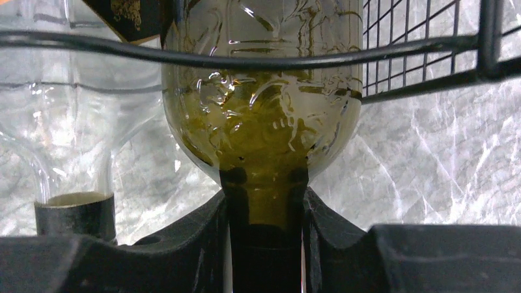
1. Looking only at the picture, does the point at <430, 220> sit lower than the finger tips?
Yes.
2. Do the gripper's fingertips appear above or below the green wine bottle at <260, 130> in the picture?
The gripper's fingertips appear below the green wine bottle at <260, 130> in the picture.
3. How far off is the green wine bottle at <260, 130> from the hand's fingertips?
Looks like 5.9 centimetres.
